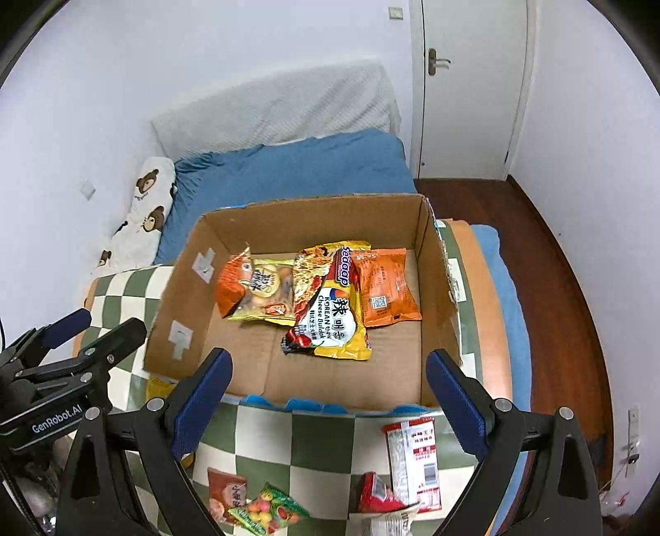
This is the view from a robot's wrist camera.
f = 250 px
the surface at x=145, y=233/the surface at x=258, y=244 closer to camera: The surface at x=258, y=244.
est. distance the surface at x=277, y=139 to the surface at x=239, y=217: 112.4 centimeters.
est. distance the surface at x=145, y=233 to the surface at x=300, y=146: 83.1 centimeters.
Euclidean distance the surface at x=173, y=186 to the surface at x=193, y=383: 130.1 centimeters.
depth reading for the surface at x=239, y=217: 31.6 centimeters.
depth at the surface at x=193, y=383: 7.1 centimeters.
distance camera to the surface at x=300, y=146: 114.1 centimeters.
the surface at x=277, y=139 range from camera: 121.4 centimeters.
